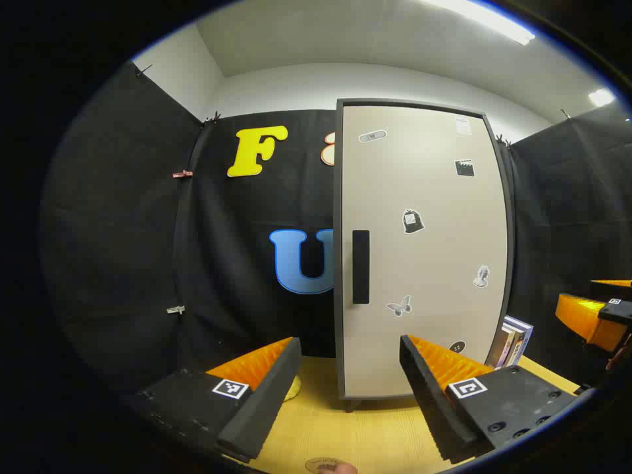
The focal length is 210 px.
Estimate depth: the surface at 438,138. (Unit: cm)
34.9 cm
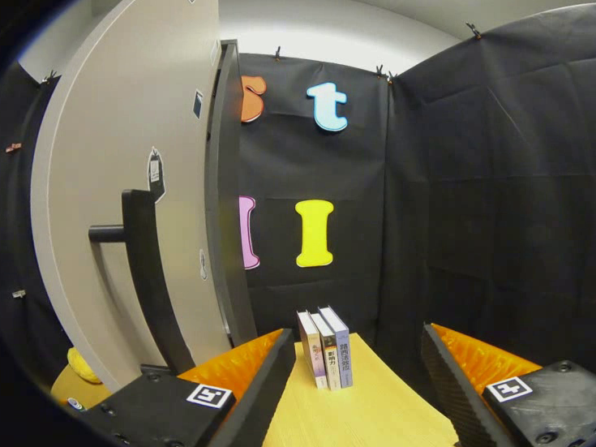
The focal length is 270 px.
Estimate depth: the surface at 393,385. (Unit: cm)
51.3 cm
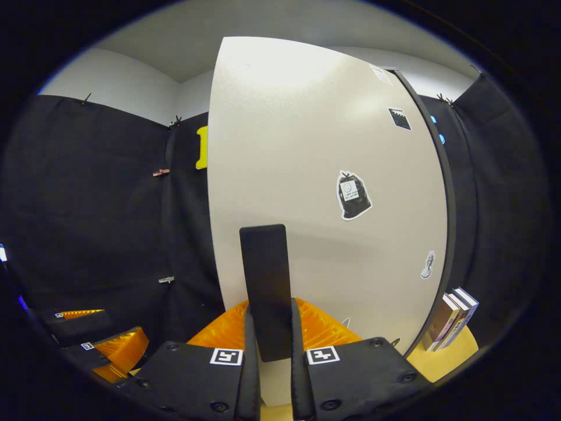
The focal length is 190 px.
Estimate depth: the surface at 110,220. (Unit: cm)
68.8 cm
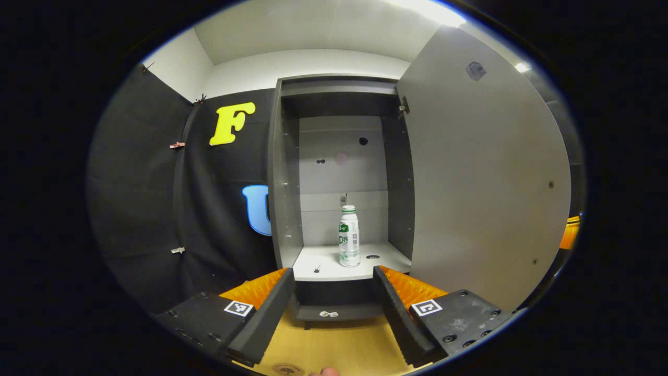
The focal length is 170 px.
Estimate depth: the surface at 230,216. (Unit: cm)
77.7 cm
